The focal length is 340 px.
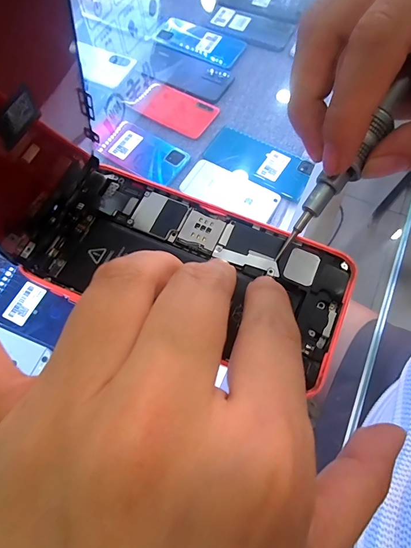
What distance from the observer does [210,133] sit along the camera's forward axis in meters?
0.529

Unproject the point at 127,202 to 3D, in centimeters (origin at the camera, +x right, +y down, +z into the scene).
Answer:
(-3.4, -3.1, 14.8)

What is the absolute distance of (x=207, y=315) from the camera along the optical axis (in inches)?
3.01

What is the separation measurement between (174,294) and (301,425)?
0.127 ft

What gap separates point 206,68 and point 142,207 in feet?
1.764

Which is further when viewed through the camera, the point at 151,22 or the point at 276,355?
the point at 151,22

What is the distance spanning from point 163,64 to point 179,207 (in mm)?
549

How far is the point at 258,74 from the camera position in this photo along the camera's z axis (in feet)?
1.909

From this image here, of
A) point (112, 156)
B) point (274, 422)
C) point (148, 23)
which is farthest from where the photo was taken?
point (148, 23)

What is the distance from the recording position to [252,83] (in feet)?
1.879

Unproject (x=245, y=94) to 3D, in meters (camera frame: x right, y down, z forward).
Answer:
(0.067, -0.300, 0.565)

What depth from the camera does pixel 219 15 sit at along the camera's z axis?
637mm

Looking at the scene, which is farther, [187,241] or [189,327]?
[187,241]

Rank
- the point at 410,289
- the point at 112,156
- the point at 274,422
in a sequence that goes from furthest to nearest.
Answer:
the point at 410,289 > the point at 112,156 > the point at 274,422

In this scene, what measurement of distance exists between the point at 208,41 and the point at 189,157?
262 mm

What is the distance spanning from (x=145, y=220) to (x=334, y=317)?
0.086 metres

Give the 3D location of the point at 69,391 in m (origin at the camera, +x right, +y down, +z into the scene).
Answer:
(-0.026, 0.023, 0.066)

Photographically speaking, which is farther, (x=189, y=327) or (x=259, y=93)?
(x=259, y=93)

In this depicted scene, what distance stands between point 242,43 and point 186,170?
29.3cm

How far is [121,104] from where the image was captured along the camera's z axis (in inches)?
21.70

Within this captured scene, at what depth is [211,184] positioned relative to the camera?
19.14 inches

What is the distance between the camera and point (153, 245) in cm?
13.9

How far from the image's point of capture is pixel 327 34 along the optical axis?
4.34 inches
